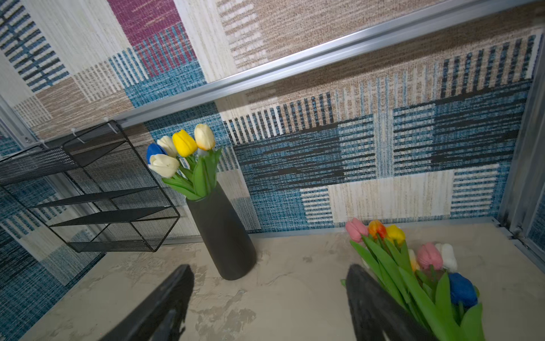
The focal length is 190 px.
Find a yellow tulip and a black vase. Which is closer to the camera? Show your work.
Yellow tulip: at (184, 142), depth ≈ 33.0 cm
Black vase: at (226, 238), depth ≈ 40.5 cm
Comparison: 33.0 < 40.5
Closer: yellow tulip
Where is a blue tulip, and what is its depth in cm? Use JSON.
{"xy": [462, 290], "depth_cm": 27.3}
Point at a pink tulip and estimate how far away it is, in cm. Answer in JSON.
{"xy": [428, 256], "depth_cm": 31.8}
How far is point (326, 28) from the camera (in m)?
0.331
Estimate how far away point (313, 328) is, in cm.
32.5
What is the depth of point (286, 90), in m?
0.395
